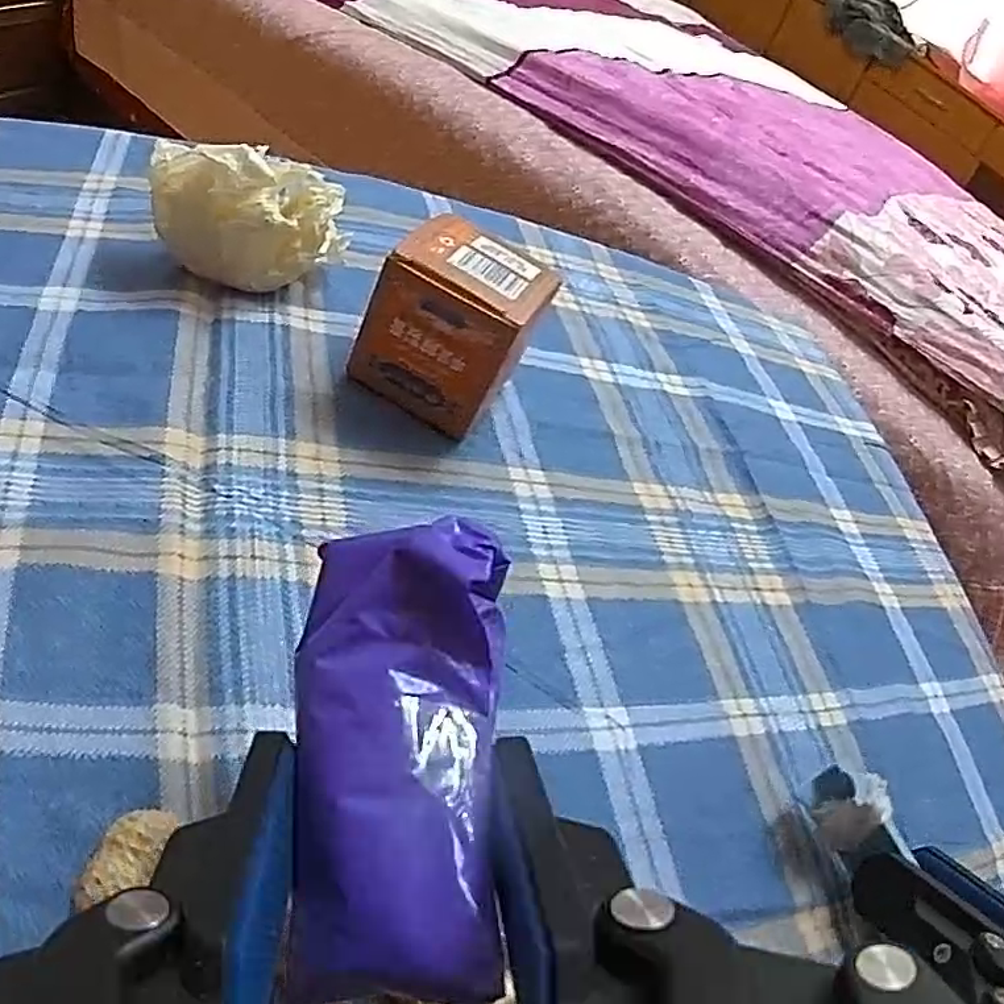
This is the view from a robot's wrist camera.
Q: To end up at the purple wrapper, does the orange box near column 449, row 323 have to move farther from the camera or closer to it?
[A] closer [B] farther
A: [A] closer
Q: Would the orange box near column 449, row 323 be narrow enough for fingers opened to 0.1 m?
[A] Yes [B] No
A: [A] Yes
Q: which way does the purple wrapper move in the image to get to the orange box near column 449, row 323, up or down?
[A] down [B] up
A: [B] up
